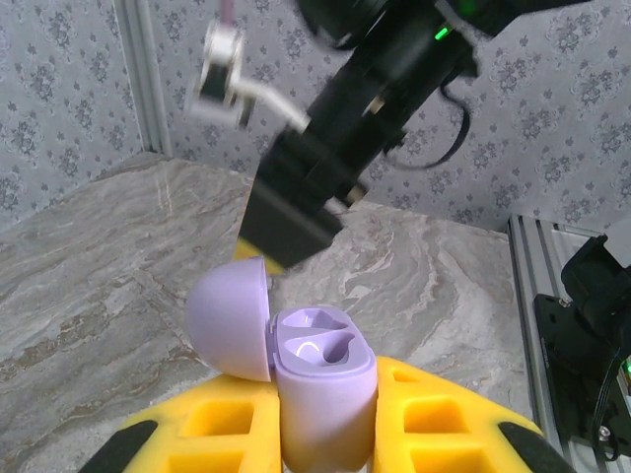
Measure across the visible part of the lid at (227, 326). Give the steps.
Actual size ≈ 2.1 cm
Opposite edges: (226, 265), (228, 374)
Size in pixels = sqrt((228 - 226)^2 + (374 - 265)^2) = 109 px
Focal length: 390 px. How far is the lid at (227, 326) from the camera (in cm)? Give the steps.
Depth = focal length * actual size / size in pixels = 390 * 2.1 / 109 = 7.5 cm
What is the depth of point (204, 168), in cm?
74.6
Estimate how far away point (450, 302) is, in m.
0.504
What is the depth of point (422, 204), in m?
0.745
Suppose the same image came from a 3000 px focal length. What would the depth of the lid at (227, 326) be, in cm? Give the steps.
Depth = focal length * actual size / size in pixels = 3000 * 2.1 / 109 = 57.8 cm
